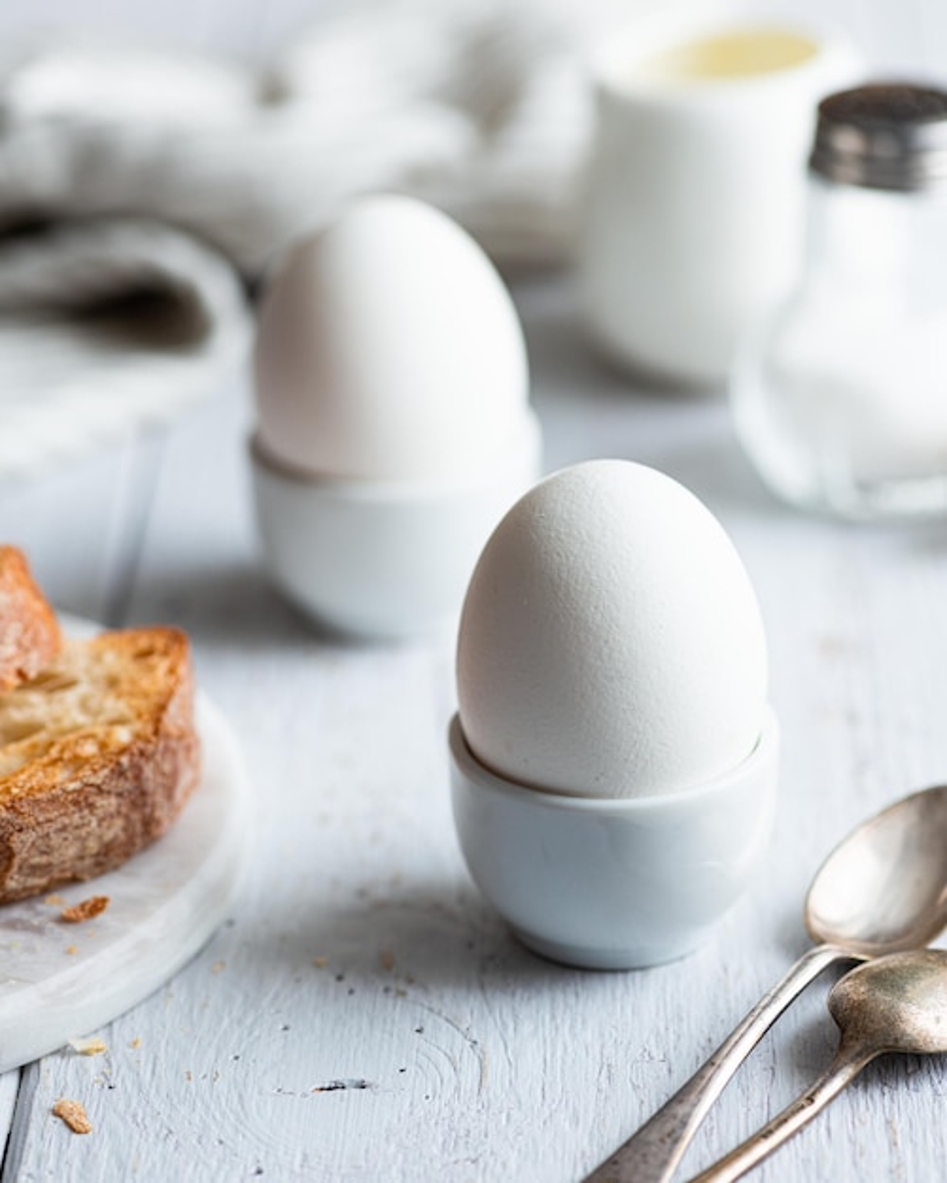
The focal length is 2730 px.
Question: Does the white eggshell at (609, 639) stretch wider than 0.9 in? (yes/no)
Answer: yes

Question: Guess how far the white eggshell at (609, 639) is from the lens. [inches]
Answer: 14.9 in

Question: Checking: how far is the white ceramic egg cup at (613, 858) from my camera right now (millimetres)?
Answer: 389 mm

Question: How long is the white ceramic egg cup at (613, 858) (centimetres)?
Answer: 4.3 cm

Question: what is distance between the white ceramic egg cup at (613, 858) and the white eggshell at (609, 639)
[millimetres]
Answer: 33 mm

